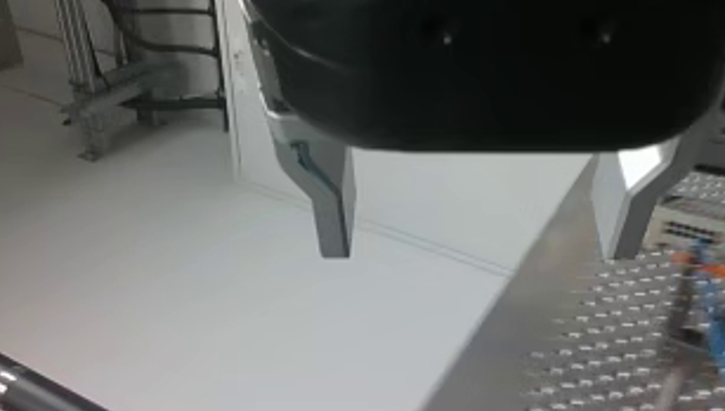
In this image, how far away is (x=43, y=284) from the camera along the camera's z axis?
1.614 metres

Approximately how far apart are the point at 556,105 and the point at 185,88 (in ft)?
7.081

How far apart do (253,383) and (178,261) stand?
42.0 cm

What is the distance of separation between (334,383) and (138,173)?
3.026 feet

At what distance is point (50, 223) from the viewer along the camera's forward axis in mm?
1799

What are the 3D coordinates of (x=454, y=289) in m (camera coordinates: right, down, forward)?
(0.206, 0.188, 1.599)

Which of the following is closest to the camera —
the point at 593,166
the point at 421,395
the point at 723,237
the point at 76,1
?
the point at 723,237

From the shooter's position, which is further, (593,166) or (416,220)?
(416,220)

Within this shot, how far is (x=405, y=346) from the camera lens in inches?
57.24

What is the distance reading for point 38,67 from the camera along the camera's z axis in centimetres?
246.0

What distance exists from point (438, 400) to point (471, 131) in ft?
1.272

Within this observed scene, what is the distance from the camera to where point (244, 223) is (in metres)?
1.794

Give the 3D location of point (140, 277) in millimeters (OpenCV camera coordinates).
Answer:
(-485, 158, 1629)

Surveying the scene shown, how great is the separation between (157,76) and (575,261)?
174.1 centimetres

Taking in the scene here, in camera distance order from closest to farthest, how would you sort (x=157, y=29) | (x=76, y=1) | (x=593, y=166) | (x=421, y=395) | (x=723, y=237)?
(x=723, y=237) → (x=593, y=166) → (x=421, y=395) → (x=76, y=1) → (x=157, y=29)

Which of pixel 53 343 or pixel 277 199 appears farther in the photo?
pixel 277 199

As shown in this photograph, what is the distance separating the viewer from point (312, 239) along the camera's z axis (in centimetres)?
173.9

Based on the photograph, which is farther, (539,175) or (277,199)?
(277,199)

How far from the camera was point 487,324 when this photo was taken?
51.2 cm

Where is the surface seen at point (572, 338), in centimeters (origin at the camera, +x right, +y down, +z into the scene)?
(14.9, 9.5, 50.0)

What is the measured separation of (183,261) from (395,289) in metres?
0.489

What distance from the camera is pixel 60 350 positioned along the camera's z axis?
1457mm

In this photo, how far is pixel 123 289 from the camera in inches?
63.02
